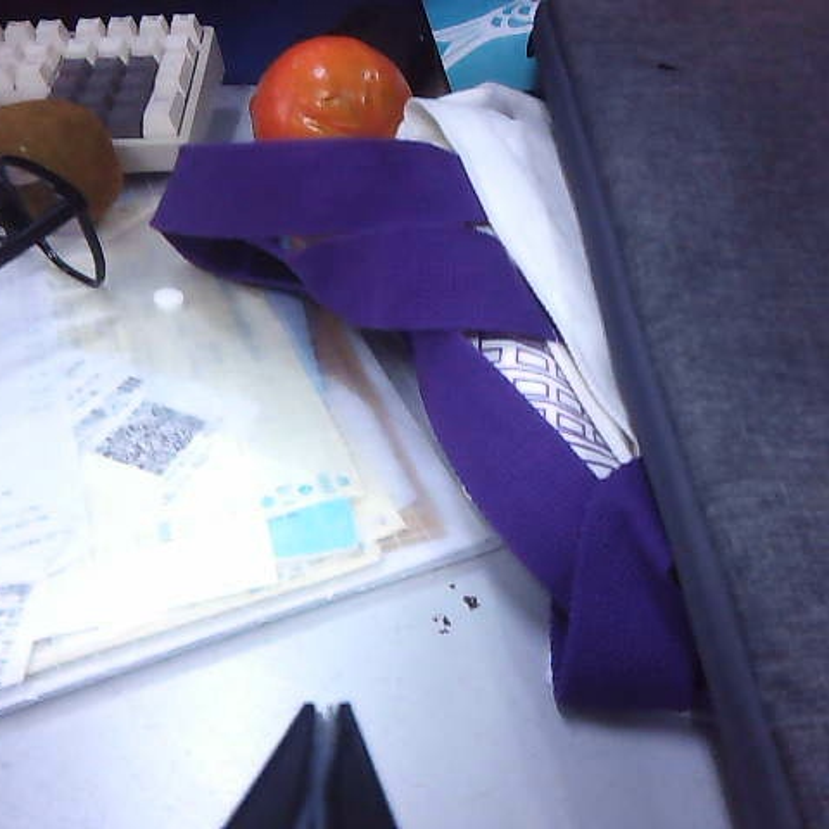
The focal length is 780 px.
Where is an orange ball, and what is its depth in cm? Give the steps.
Location: (332, 88)
Edge pixels: (256, 88), (409, 85)
Size in the image = √((409 − 256)² + (88 − 85)²) = 153 px
Physical size ≈ 7.4 cm
Depth = focal length × physical size / size in the image = 780 × 7.4 / 153 = 37.7 cm
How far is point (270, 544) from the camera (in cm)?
24.1
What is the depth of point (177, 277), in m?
0.35
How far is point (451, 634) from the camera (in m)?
0.23
